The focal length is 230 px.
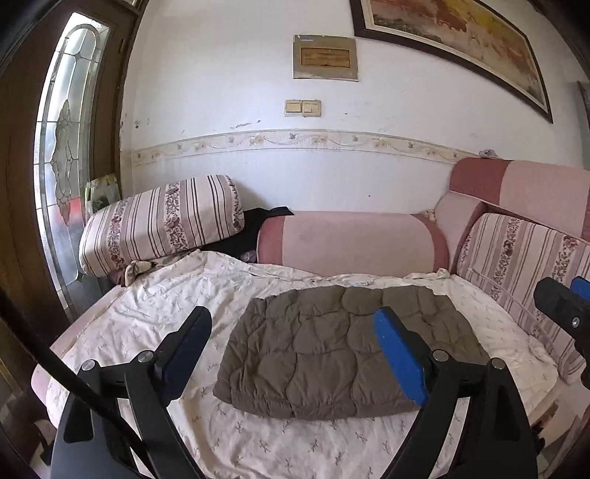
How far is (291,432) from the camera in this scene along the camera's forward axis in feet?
0.904

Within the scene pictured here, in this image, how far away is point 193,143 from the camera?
3.310 feet

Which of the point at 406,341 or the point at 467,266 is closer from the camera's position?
the point at 406,341

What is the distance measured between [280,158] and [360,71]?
0.634m

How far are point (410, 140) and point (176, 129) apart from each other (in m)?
1.227

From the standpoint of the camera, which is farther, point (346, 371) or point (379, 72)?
point (379, 72)

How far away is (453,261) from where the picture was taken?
821 millimetres

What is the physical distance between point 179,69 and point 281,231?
44.00 inches

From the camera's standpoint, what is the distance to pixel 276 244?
86.0 centimetres

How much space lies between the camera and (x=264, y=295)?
2.350 feet

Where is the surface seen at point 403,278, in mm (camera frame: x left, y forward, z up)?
(-436, 822, -124)

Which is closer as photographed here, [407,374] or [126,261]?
[407,374]

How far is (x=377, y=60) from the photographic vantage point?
0.822 m

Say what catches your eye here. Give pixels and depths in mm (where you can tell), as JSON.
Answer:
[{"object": "black cloth", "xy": [258, 221], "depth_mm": 972}, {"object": "glazed wooden door", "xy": [63, 147]}, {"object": "pink bolster", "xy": [354, 240], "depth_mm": 845}, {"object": "folded olive-brown quilted garment", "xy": [332, 354], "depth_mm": 345}, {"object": "striped pillow", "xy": [162, 225], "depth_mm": 751}, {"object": "striped cushion", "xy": [524, 265]}]

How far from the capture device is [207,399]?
32.4cm

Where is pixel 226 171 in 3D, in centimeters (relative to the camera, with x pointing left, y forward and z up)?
(33.1, 105.1, 37.3)

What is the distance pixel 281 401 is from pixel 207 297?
47.0 cm

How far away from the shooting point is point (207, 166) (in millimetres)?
1045
